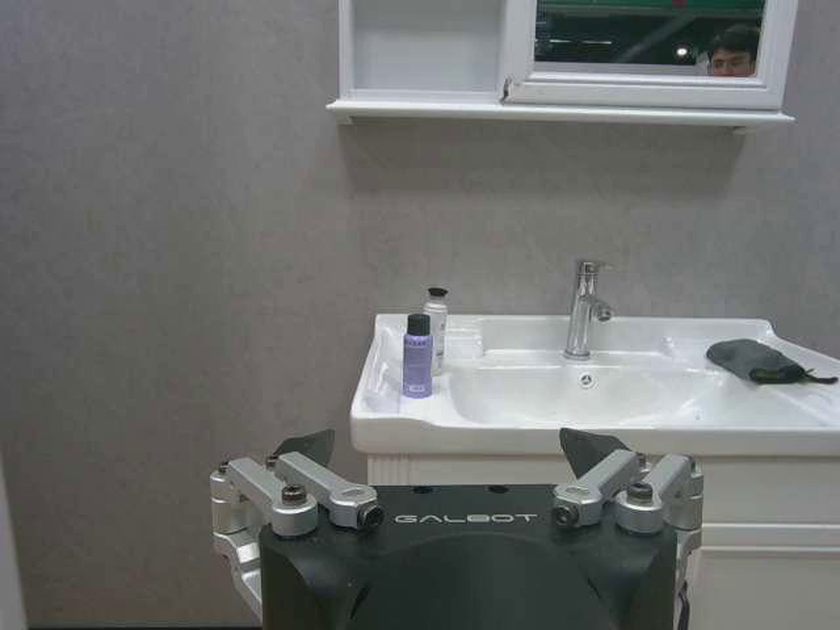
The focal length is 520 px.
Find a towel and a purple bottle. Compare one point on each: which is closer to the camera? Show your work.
Towel: at (754, 360), depth ≈ 88.2 cm
Purple bottle: at (418, 356), depth ≈ 76.0 cm
Compare the depths: 76.0 < 88.2
Answer: purple bottle
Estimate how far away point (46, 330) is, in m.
1.047
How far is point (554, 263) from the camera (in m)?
1.035
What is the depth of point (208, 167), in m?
0.987
